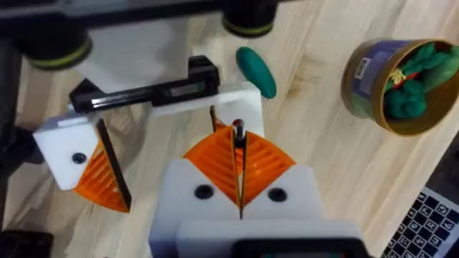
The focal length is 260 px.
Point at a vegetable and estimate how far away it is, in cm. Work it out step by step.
Position in the image: (256, 72)
Opposite edges: (239, 48), (275, 96)
Apparent span = sqrt((275 - 239)**2 + (96 - 48)**2) = 60 px
Actual span ~ 8.8 cm
Depth = focal length * actual span / apparent span = 260 * 8.8 / 60 = 38.1 cm
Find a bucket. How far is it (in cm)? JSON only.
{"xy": [366, 79], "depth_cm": 38.4}
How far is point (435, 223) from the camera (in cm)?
132.6
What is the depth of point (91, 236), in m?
0.432
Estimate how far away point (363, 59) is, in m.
0.402
